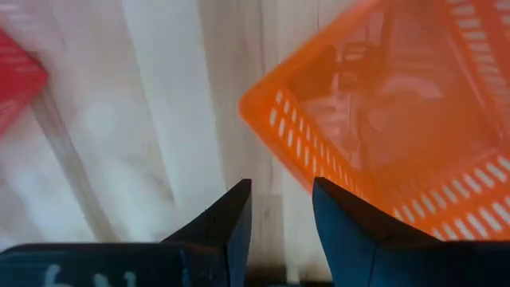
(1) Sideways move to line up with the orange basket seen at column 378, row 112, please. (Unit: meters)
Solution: Right by 0.062 meters
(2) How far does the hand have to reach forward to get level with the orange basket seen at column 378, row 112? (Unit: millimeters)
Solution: Approx. 60 millimeters
